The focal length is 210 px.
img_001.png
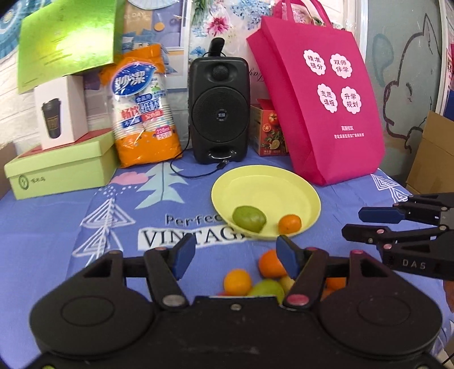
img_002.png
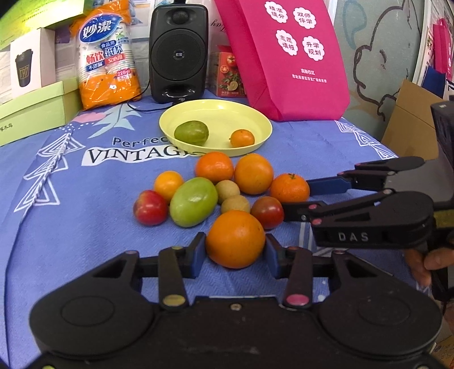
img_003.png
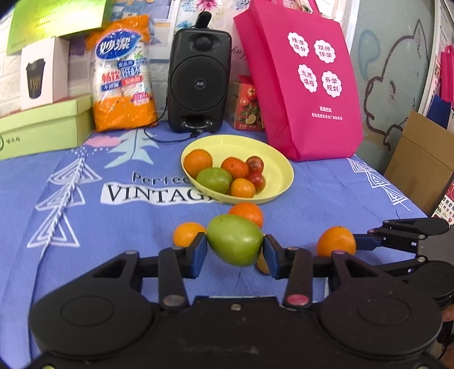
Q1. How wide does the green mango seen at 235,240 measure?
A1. approximately 4 centimetres

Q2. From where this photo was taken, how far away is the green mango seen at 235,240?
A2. approximately 13 centimetres

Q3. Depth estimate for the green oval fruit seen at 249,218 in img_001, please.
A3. approximately 29 centimetres

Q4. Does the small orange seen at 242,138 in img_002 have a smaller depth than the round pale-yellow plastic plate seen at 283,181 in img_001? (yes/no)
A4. yes

